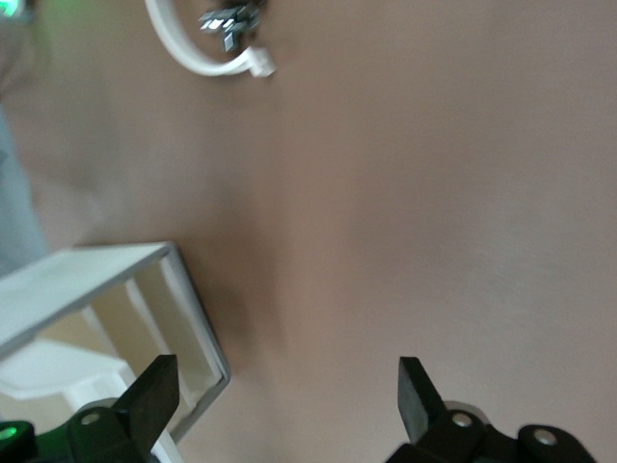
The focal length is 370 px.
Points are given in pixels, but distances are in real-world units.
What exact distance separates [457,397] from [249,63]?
1.436 feet

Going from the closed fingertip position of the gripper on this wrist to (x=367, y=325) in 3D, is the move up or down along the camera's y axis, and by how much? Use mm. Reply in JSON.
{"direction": "down", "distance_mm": 49}

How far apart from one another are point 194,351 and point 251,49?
19.37 inches

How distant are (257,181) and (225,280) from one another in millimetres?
186

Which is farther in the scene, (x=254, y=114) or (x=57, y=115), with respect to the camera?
(x=57, y=115)

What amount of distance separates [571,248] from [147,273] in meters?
0.534

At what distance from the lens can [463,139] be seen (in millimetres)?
319

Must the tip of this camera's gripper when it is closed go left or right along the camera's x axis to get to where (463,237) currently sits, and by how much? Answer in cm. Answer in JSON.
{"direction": "right", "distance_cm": 15.5}

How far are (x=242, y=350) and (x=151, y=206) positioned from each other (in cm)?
27.4

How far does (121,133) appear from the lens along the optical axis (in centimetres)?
53.6

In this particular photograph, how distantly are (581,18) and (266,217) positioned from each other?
1.135ft

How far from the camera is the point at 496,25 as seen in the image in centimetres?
27.5

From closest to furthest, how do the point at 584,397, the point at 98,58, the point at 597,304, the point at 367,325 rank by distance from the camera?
the point at 597,304, the point at 584,397, the point at 367,325, the point at 98,58

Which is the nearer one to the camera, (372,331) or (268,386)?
(372,331)

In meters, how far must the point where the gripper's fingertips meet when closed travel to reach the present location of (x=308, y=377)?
0.430

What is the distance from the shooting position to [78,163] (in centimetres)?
62.4

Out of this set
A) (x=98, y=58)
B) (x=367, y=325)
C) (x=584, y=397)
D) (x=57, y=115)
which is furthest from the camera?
(x=57, y=115)

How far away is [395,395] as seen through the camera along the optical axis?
0.491 metres

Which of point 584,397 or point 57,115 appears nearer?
point 584,397

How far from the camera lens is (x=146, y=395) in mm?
120

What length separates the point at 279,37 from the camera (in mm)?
360

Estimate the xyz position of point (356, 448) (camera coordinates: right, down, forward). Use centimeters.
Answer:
(7.0, 33.3, 58.3)

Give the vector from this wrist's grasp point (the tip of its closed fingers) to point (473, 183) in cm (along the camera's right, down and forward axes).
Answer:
(15.4, -10.8, 16.6)

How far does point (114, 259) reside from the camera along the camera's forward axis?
574 mm

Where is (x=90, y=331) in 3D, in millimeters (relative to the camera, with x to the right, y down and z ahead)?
(-289, 125, 484)

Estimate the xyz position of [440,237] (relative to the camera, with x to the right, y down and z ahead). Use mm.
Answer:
(127, 2, 367)

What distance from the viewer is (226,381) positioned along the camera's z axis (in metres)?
0.664
